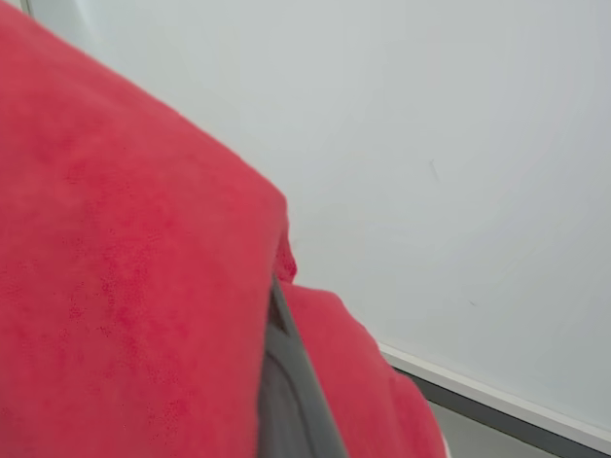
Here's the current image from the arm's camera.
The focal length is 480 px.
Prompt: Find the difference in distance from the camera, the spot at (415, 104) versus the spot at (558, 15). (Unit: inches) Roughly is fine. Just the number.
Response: 3

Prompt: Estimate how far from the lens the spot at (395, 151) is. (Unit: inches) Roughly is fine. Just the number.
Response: 20

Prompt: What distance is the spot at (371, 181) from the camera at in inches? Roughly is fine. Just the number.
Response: 21

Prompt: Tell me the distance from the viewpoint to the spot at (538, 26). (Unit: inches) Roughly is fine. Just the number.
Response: 16

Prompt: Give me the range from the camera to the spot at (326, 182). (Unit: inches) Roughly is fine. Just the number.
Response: 22

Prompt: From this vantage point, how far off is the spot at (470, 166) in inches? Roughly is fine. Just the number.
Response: 19

